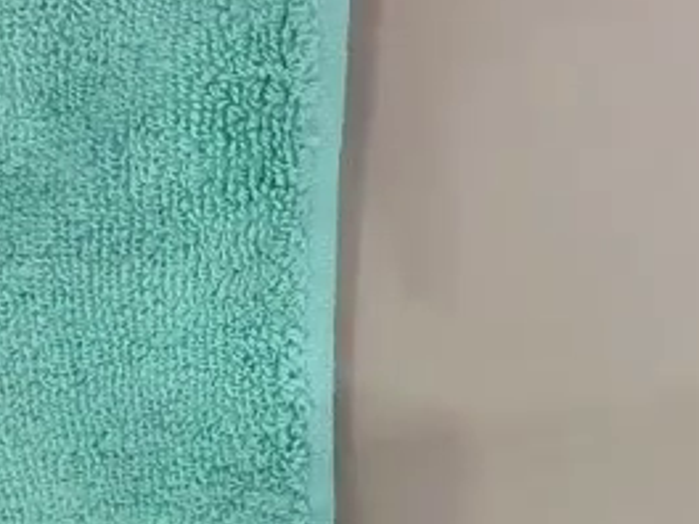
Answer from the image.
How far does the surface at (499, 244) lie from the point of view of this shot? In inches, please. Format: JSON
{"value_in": 7}
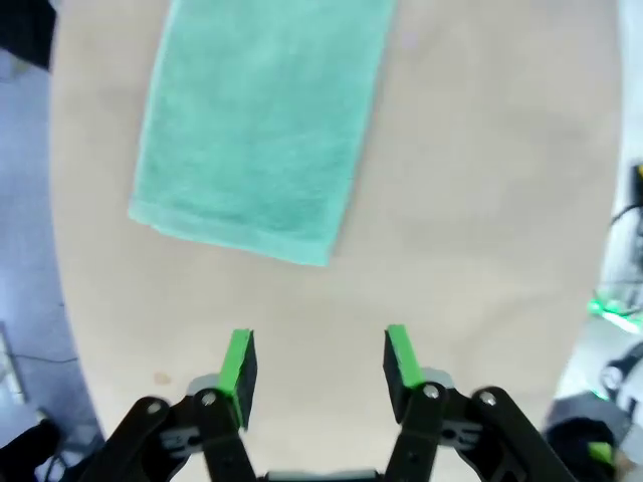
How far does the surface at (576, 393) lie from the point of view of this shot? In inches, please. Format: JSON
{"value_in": 22}
